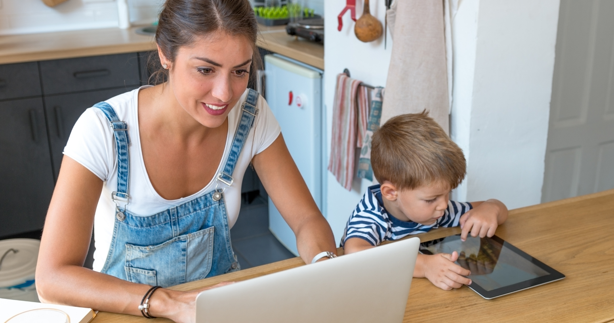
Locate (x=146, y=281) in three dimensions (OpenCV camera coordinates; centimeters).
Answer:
(-34, 25, 129)

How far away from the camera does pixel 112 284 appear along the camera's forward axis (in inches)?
38.7

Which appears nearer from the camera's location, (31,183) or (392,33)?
(392,33)

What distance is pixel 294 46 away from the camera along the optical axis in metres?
2.72

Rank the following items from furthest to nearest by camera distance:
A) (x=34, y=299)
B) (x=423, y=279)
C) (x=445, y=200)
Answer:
(x=34, y=299), (x=445, y=200), (x=423, y=279)

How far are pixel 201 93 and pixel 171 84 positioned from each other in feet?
0.43

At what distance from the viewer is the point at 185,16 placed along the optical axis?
1.13 meters

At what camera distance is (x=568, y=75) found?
8.22 ft

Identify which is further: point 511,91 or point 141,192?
point 511,91

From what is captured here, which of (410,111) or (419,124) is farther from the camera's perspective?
(410,111)

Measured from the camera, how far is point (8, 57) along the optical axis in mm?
2567

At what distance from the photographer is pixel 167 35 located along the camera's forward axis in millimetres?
1164

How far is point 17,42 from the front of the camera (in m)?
2.84

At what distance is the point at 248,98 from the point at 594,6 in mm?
1715

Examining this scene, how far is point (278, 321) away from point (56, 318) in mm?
302

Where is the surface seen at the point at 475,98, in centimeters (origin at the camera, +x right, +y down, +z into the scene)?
(49, -18, 180)

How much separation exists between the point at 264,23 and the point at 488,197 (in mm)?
1754

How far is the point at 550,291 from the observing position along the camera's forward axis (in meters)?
1.04

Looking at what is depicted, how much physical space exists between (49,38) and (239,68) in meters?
2.16

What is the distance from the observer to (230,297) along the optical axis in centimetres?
70

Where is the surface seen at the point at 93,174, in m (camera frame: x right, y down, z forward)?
(-0.40, 0.02, 1.14)

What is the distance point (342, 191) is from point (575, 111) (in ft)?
3.35

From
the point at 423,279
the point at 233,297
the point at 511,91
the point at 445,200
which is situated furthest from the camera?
the point at 511,91
